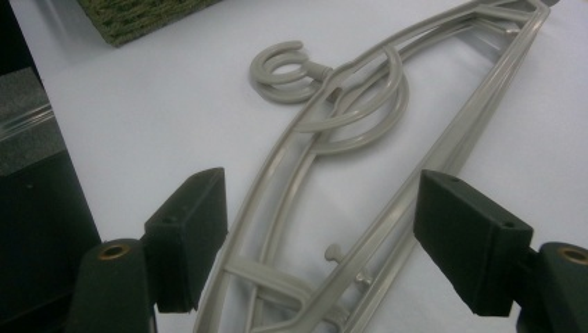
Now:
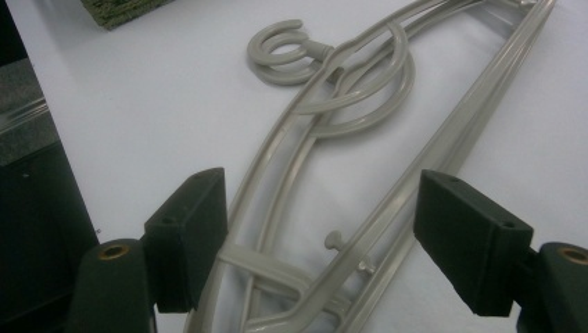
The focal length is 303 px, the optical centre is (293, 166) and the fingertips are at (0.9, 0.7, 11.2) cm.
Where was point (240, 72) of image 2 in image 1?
[243, 90]
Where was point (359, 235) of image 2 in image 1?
[358, 247]
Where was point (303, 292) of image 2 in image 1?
[304, 302]
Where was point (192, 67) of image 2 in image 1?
[197, 84]
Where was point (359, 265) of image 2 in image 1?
[357, 277]
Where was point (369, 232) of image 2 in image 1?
[367, 244]
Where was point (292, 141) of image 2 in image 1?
[293, 158]
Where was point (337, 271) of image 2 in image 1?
[337, 282]
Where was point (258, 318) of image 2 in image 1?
[261, 327]
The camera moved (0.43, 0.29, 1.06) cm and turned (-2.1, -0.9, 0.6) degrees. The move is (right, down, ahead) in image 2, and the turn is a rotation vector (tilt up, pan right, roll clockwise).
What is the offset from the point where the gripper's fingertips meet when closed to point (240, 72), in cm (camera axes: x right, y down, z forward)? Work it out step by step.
Same point in image 1: (243, 90)
Lens distortion: small
Corrected for the turn = (243, 90) rotated by (2.1, 0.9, -0.6) degrees = (247, 79)
Disparity in x = 247 - 240 = 7 px, too small to triangulate
Depth: about 25.8 cm
Right of the camera = (x - centre x) * depth / focal length = (240 - 293) * 25.8 / 303 = -4.5 cm
Down from the camera = (y - centre y) * depth / focal length = (72 - 166) * 25.8 / 303 = -8.0 cm
From the fingertips = (right, down, depth) - fingertips = (-4.5, -8.0, 25.8) - (0.9, 0.7, 11.2) = (-5.4, -8.7, 14.6) cm
Between the fingers? no
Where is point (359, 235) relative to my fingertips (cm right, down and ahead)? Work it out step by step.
Same point in image 1: (358, 247)
Lens distortion: small
Corrected for the turn = (358, 247) rotated by (2.1, 0.9, -0.6) degrees = (363, 235)
Disparity in x = 363 - 359 = 4 px, too small to triangulate
Depth: about 16.8 cm
Right of the camera = (x - centre x) * depth / focal length = (359 - 293) * 16.8 / 303 = 3.7 cm
Down from the camera = (y - centre y) * depth / focal length = (235 - 166) * 16.8 / 303 = 3.8 cm
From the fingertips = (right, down, depth) - fingertips = (3.7, 3.8, 16.8) - (0.9, 0.7, 11.2) = (2.8, 3.1, 5.6) cm
Between the fingers? no
